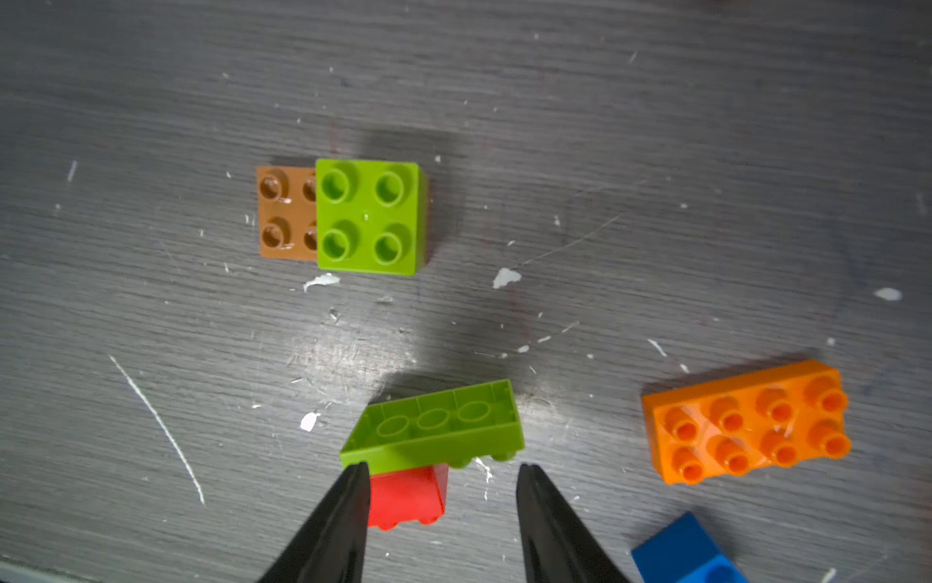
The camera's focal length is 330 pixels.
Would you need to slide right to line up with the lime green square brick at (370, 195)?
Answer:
No.
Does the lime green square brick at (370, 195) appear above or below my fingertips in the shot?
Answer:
Above.
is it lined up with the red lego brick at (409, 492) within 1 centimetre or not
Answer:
No.
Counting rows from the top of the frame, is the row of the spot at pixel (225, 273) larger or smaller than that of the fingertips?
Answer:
Smaller.
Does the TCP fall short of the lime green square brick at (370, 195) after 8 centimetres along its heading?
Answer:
No.
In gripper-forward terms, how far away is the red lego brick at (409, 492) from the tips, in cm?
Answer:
0.9
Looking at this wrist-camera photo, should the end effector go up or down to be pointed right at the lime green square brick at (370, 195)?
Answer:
up
